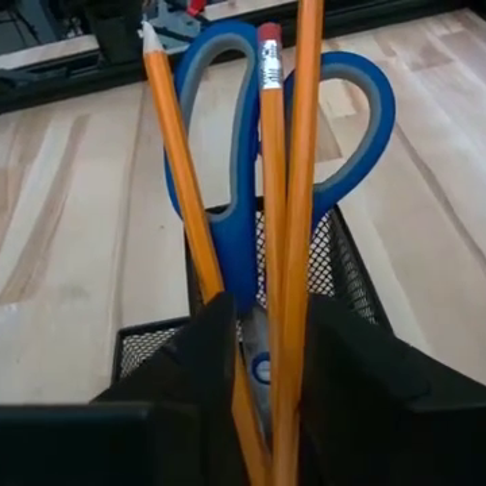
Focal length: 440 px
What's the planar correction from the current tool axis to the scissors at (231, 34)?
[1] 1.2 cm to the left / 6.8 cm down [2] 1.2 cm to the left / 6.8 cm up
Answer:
2
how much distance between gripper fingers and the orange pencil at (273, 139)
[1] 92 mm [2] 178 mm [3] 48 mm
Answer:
3
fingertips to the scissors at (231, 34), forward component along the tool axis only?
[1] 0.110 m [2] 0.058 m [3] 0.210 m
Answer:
2
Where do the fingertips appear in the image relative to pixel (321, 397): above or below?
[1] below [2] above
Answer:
2
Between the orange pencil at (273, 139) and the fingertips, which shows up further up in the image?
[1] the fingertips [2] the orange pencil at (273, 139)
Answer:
2
